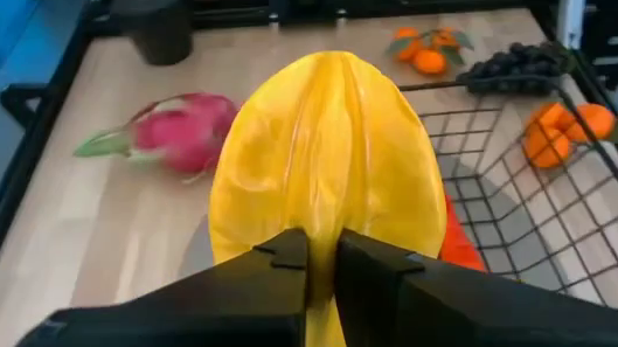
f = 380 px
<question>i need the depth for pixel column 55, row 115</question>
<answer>Roughly 57 cm</answer>
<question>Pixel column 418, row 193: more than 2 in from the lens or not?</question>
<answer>Yes</answer>
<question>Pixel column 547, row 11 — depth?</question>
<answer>Roughly 67 cm</answer>
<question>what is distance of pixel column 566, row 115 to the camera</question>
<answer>Roughly 46 cm</answer>
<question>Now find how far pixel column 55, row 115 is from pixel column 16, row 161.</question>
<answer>Roughly 10 cm</answer>
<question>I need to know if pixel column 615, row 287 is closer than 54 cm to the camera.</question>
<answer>Yes</answer>
